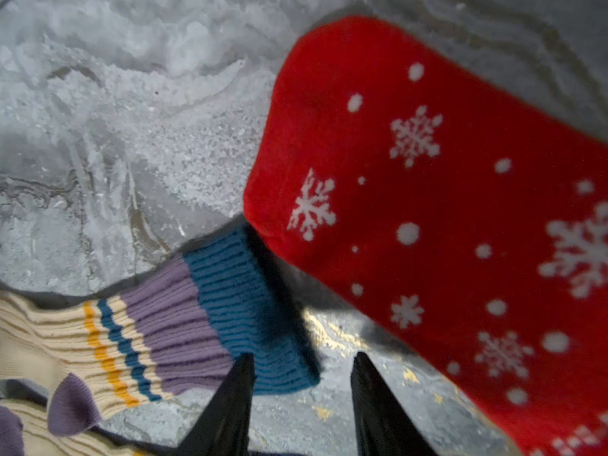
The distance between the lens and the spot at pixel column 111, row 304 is 0.150 m.
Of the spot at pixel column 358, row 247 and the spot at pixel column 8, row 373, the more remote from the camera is the spot at pixel column 8, row 373.
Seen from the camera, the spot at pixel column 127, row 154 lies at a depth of 0.126 m.
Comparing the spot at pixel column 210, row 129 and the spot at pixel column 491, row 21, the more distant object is the spot at pixel column 210, row 129.
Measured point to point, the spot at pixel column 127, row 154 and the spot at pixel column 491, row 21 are 0.152 m apart.
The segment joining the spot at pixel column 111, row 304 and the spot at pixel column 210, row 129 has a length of 0.116 m.
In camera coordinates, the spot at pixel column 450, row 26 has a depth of 0.075 m.
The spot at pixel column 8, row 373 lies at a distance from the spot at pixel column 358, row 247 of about 0.313 m.
